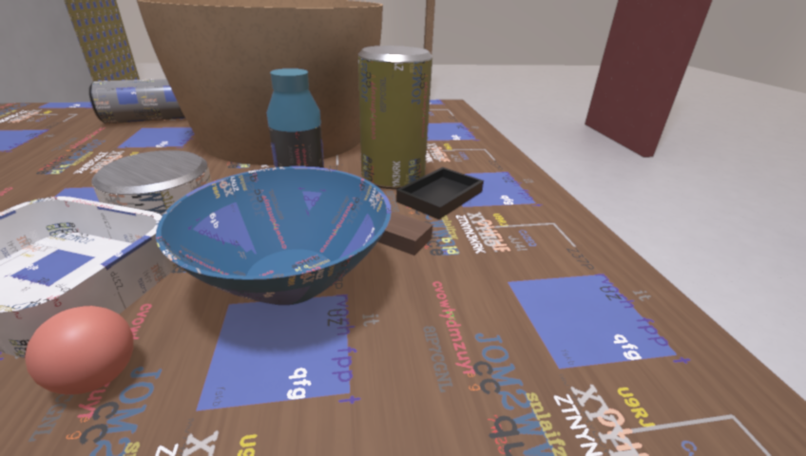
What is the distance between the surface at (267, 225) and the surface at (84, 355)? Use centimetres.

approximately 13 cm

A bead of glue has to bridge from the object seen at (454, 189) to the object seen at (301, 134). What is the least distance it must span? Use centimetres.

approximately 7 cm

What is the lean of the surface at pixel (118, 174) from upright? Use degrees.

approximately 90°

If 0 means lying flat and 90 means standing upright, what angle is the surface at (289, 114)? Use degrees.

approximately 67°

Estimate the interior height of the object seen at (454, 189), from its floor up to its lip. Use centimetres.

approximately 1 cm

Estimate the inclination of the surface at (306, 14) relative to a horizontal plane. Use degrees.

approximately 87°

